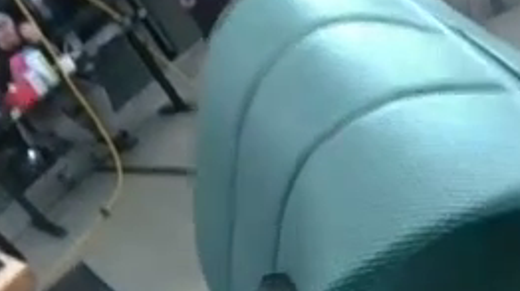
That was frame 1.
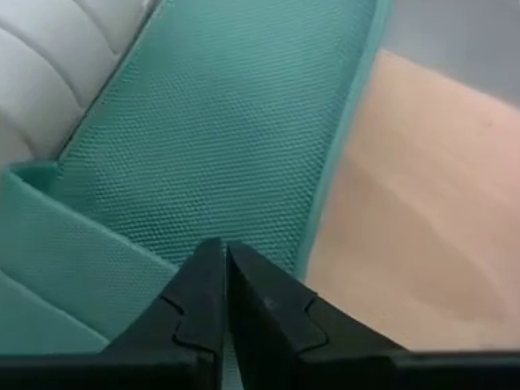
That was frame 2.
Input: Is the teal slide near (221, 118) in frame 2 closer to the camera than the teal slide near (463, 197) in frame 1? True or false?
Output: False
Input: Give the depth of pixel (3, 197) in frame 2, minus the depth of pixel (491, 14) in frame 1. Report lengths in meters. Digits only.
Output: -3.3
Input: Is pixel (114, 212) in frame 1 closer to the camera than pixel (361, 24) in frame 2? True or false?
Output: False
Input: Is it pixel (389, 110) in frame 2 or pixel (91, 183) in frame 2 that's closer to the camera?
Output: pixel (91, 183) in frame 2
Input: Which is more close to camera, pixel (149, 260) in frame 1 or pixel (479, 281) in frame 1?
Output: pixel (479, 281) in frame 1
